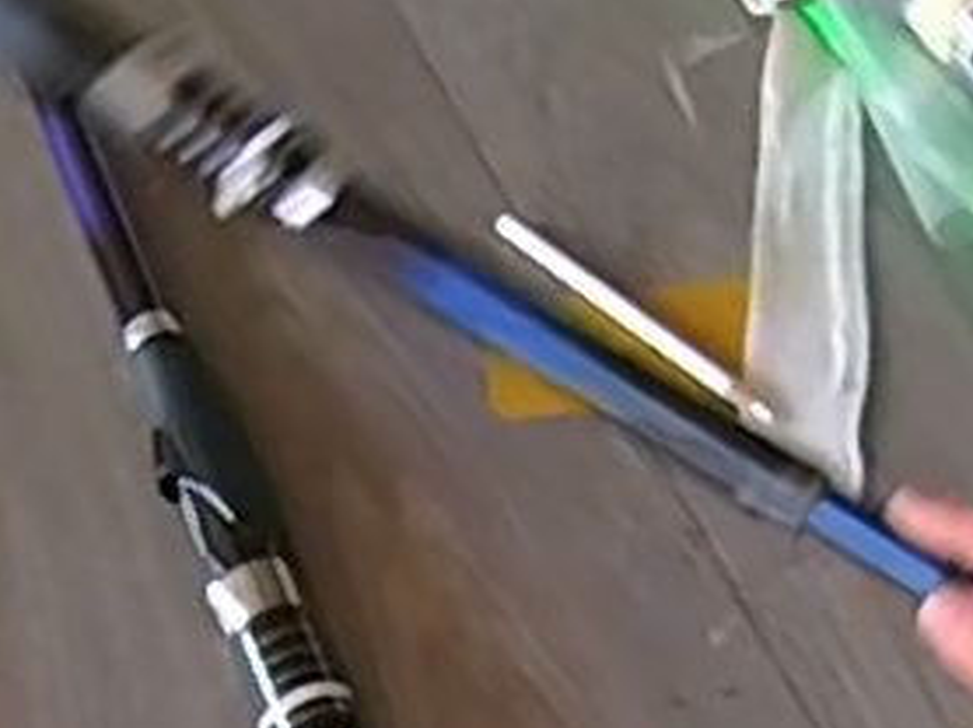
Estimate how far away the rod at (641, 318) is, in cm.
68.2
